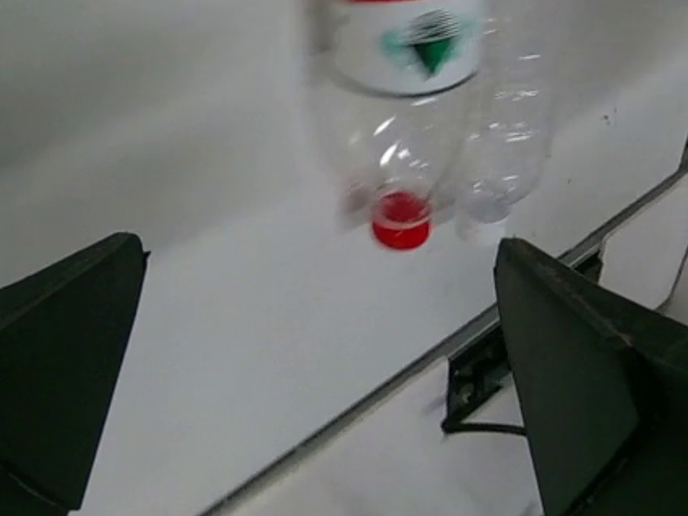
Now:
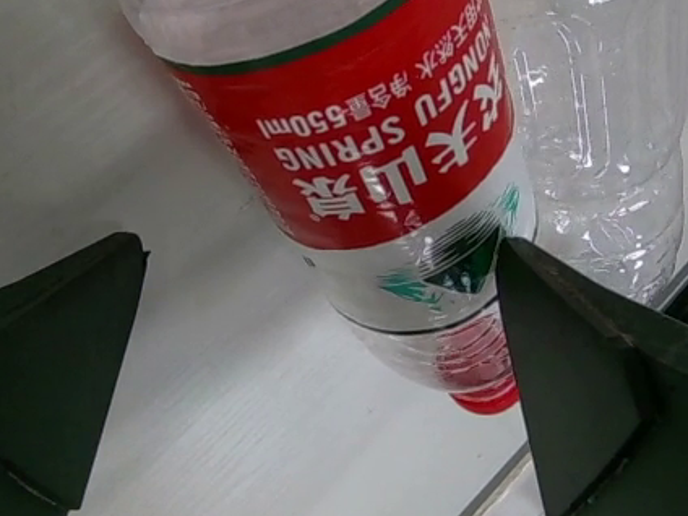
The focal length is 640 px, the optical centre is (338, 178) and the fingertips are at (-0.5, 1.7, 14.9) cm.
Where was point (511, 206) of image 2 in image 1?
[465, 32]
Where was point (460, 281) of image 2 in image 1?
[420, 59]
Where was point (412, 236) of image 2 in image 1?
[408, 3]
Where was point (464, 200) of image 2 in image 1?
out of view
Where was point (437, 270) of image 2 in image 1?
[411, 41]
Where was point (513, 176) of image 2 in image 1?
[472, 11]
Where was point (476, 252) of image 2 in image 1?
[435, 43]
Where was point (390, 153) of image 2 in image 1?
out of view
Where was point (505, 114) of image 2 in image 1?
out of view
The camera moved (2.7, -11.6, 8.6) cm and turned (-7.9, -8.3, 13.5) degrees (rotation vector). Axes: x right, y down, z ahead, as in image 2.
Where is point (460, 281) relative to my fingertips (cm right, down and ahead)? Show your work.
Same point in image 1: (420, 59)
Lens distortion: small
Corrected for the turn = (420, 59) rotated by (7.9, 8.3, -13.5) degrees = (478, -68)
Shift in y = -68 − 281 = -349 px
Pixels from centre = -68 − 178 = -246 px
Depth = (focal length × move down − pixels from centre × move ahead) / shift = (640 × (-11.6) − (-246) × 8.6) / (-349) = (-7424 − (-2115.6)) / (-349) = -5308.4 / (-349) = 15.2 cm
Right of the camera = (x − centre x) × depth / focal length = (460 − 338) × 15.2 / 640 = 2.9 cm
Down from the camera = (y − centre y) × depth / focal length = (281 − 178) × 15.2 / 640 = 2.4 cm
From the fingertips = (right, down, depth) − fingertips = (2.9, 2.4, 15.2) − (-0.5, 1.7, 14.9) = (3.4, 0.7, 0.3) cm
Between the fingers? maybe
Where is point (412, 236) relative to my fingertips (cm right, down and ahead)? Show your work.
Same point in image 1: (408, 3)
Lens distortion: small
Corrected for the turn = (408, 3) rotated by (7.9, 8.3, -13.5) degrees = (452, -125)
Shift in y = -125 − 236 = -361 px
Pixels from centre = -125 − 178 = -303 px
Depth = (focal length × move down − pixels from centre × move ahead) / shift = (640 × (-11.6) − (-303) × 8.6) / (-361) = (-7424 − (-2605.8)) / (-361) = -4818.2 / (-361) = 13.3 cm
Right of the camera = (x − centre x) × depth / focal length = (412 − 338) × 13.3 / 640 = 1.5 cm
Down from the camera = (y − centre y) × depth / focal length = (236 − 178) × 13.3 / 640 = 1.2 cm
From the fingertips = (right, down, depth) − fingertips = (1.5, 1.2, 13.3) − (-0.5, 1.7, 14.9) = (2.0, -0.5, -1.6) cm
Between the fingers? maybe
